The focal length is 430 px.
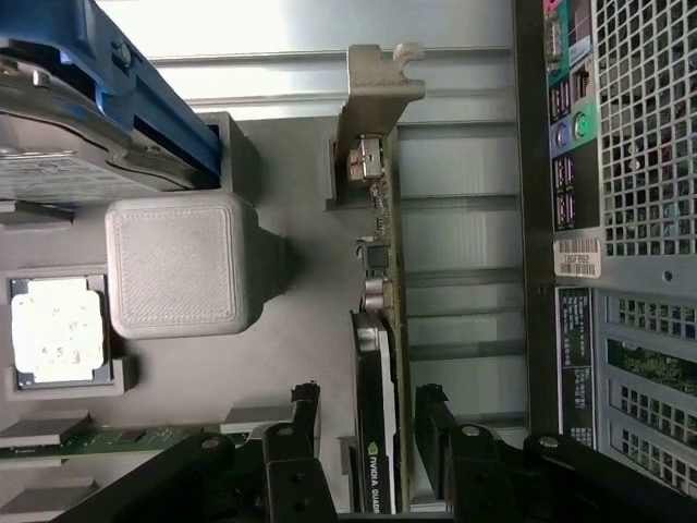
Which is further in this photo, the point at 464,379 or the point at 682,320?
the point at 464,379

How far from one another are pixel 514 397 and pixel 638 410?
6.1 centimetres

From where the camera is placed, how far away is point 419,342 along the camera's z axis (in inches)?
9.24

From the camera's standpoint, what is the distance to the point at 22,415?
0.713 ft

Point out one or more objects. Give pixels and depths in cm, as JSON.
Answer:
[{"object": "grey block", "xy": [181, 267], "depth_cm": 8.4}, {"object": "green memory stick", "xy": [119, 439], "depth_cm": 20.7}, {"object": "processor", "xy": [57, 331], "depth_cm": 20.6}, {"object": "gpu", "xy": [382, 271], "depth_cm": 15.7}]

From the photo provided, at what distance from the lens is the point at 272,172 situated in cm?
22.6

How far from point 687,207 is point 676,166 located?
0.014 m

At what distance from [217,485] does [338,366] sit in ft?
0.457

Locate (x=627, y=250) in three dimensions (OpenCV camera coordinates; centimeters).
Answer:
(10.8, -0.6, 16.3)

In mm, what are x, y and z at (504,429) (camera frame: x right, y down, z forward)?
(87, 90, 236)

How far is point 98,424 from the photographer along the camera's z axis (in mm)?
221

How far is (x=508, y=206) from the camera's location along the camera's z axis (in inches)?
9.17

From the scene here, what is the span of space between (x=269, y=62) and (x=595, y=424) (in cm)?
25.5

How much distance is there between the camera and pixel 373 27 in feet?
0.754

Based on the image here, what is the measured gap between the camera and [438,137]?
232 millimetres

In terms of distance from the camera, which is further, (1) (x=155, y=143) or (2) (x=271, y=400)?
(2) (x=271, y=400)

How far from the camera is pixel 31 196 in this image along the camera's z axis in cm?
17.9

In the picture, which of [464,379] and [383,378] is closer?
[383,378]
